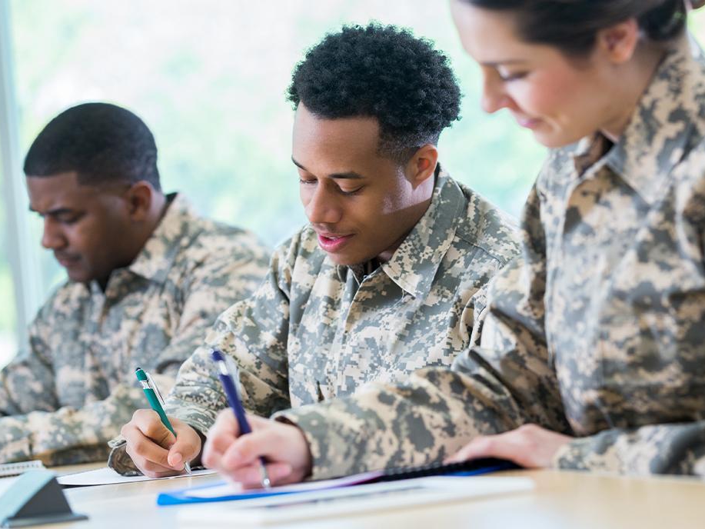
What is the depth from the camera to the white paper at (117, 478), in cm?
233.2
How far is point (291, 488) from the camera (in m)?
1.993
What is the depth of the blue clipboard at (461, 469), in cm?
200.9
